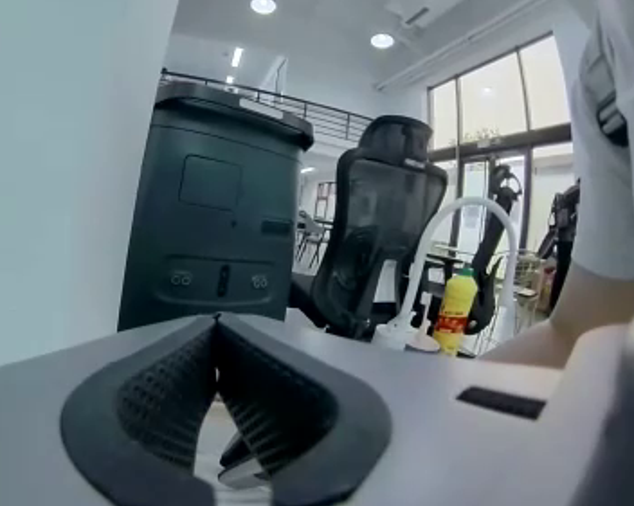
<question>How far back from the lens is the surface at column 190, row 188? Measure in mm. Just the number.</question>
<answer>579</answer>
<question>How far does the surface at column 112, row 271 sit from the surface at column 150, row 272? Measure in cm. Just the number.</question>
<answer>25.5</answer>
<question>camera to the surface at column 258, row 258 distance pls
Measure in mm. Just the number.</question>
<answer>751</answer>
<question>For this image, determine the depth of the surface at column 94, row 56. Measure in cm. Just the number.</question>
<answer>14.9</answer>
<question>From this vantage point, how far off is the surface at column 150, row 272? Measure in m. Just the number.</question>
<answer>0.565</answer>
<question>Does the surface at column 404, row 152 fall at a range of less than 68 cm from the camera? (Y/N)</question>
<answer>N</answer>
